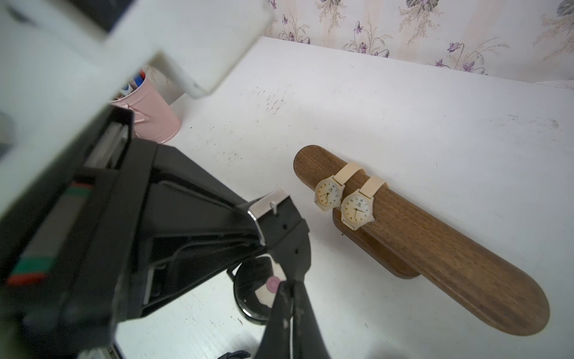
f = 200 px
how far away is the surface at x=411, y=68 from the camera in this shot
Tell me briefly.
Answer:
45.9 cm.
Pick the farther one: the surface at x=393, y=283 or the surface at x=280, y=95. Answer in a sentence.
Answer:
The surface at x=280, y=95 sits farther back.
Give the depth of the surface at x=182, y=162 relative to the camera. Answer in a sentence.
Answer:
I'd estimate 8.9 cm.
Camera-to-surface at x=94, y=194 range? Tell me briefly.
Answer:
Estimated at 6.2 cm.
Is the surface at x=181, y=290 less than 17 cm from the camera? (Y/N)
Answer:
Y.
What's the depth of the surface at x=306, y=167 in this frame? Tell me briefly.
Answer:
About 26.4 cm.
